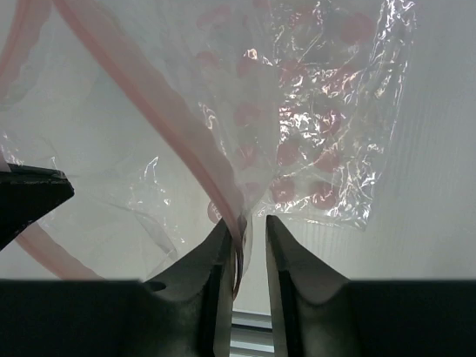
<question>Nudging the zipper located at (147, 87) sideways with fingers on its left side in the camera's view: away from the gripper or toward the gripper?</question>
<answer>toward the gripper</answer>
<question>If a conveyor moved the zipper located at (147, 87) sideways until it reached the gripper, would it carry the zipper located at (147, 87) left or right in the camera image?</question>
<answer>right</answer>
